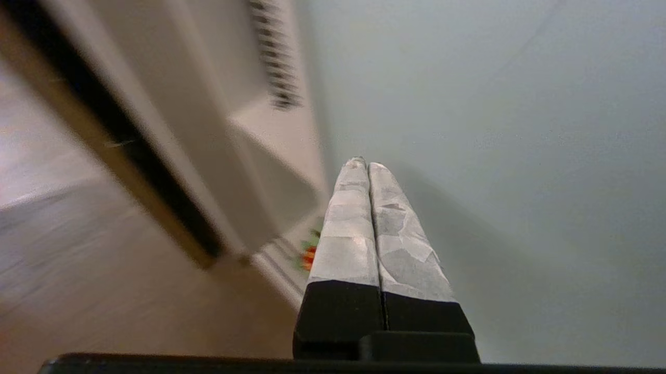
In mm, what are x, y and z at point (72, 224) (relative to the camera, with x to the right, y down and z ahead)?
(-975, 134, 1231)

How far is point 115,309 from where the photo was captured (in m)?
1.00

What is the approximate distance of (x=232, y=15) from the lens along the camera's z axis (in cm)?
55.8

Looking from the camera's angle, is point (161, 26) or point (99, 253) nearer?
point (161, 26)

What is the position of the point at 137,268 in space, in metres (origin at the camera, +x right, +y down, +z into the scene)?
(-0.640, 0.263, 1.080)

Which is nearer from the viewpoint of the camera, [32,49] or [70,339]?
[32,49]

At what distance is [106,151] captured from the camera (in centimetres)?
64.2

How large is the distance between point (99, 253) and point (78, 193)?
366mm

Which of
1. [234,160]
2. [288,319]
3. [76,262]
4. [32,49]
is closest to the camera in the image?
[32,49]

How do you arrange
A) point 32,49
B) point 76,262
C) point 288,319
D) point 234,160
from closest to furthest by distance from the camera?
1. point 32,49
2. point 234,160
3. point 288,319
4. point 76,262

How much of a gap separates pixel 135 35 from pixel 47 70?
167 mm

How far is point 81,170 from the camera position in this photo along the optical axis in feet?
4.73

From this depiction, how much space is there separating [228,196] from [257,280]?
13.76 inches

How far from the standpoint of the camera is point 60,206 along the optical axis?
129.9cm

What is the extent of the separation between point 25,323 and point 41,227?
38.4 cm

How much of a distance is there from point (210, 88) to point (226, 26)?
0.365ft

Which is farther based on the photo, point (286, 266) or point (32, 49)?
point (286, 266)

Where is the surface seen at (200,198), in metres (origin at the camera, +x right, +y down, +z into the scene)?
(-0.326, 0.024, 0.810)

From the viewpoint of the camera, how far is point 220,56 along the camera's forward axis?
0.58 m

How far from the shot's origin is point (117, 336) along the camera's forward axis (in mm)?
951

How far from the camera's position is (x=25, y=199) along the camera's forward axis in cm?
135.3

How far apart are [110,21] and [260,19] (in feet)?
0.69

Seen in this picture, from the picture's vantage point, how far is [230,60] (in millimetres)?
599
